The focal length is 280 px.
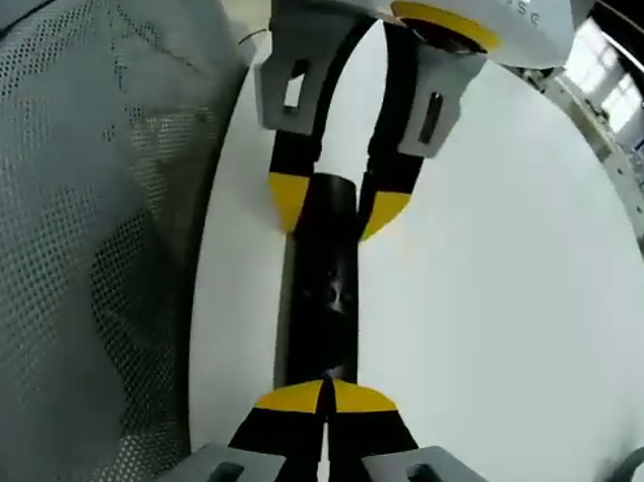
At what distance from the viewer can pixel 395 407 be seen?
7.8 cm

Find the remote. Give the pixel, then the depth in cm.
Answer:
[323, 292], 15.0 cm

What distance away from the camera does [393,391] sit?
14.2 centimetres

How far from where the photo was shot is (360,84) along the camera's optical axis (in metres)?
0.283

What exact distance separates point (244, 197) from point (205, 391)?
0.407 ft

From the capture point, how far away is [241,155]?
0.640 ft

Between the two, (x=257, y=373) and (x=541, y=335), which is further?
(x=541, y=335)

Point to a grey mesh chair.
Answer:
(47, 240)

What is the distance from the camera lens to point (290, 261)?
0.166m

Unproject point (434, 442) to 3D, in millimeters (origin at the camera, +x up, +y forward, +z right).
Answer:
(-128, 130, 72)

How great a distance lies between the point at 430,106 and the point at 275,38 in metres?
0.077

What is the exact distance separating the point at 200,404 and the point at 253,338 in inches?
1.94

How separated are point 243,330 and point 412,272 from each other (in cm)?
11.6

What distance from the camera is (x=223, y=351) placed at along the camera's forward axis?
13.4 cm

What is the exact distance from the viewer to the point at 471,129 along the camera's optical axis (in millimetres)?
302

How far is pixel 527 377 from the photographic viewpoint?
0.162 meters

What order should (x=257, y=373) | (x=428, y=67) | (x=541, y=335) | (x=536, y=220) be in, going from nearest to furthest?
(x=428, y=67), (x=257, y=373), (x=541, y=335), (x=536, y=220)

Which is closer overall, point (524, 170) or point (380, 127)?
point (380, 127)

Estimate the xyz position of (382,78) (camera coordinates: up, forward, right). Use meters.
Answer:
(0.209, 0.304, 0.077)
